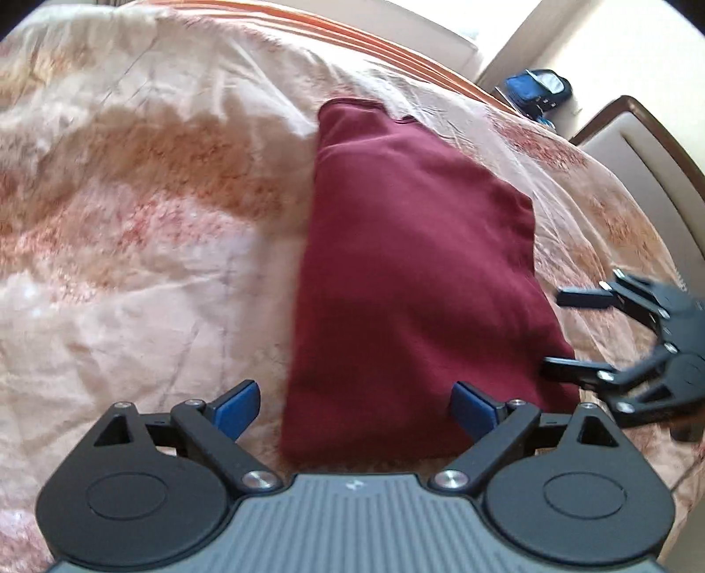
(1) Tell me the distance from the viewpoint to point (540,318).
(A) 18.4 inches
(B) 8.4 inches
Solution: (B)
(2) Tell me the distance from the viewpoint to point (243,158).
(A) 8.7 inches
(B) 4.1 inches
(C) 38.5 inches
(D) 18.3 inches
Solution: (A)
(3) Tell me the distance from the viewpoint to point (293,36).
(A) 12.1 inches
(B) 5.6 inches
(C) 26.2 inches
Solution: (C)
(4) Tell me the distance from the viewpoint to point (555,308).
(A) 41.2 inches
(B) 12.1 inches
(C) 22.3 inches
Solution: (B)
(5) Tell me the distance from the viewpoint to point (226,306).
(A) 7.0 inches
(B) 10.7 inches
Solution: (A)
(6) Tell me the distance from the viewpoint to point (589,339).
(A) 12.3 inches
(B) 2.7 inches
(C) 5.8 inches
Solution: (A)
